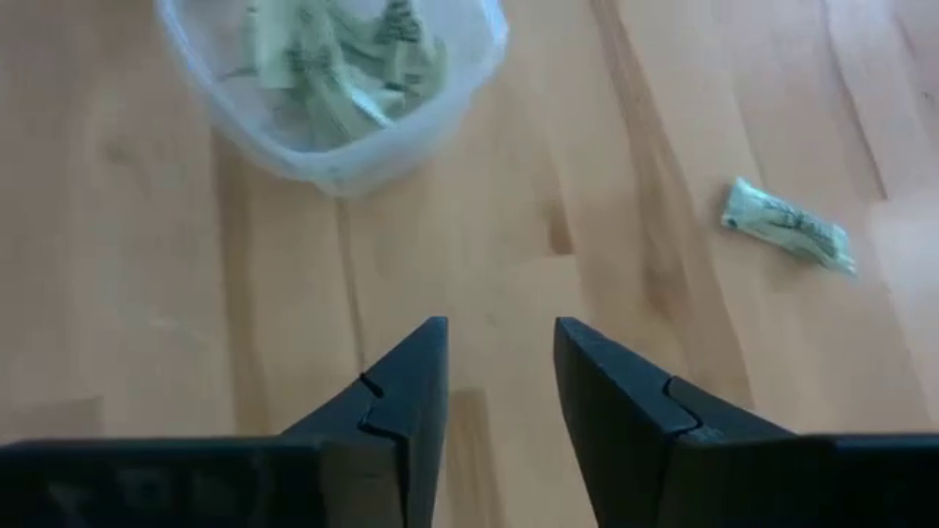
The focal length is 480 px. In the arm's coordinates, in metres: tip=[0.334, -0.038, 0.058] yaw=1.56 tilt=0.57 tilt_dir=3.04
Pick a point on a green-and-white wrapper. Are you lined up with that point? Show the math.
Green-and-white wrapper: pixel (760, 214)
Going straight down, the gripper lands at: (483, 353)
Error right in the picture ≈ 0.110 m
Error up in the picture ≈ 0.055 m
Picture right, in the arm's axes = (cos(yaw), sin(yaw)) = (cos(1.56), sin(1.56)) = (0.011, 1.000)
Picture up, in the arm's axes = (-sin(yaw), cos(yaw)) = (-1.000, 0.011)
Move = error right · picture right + error up · picture up = 0.110 · (0.011, 1.000) + 0.055 · (-1.000, 0.011) = (-0.054, 0.111) m
Goal = tip + move = (0.334, -0.038) + (-0.054, 0.111) = (0.280, 0.073) m
Length of the move = √((-0.054)² + 0.111²) = 0.123 m
Lined up (within 0.02 m)? 0.123 ≥ 0.02, so no
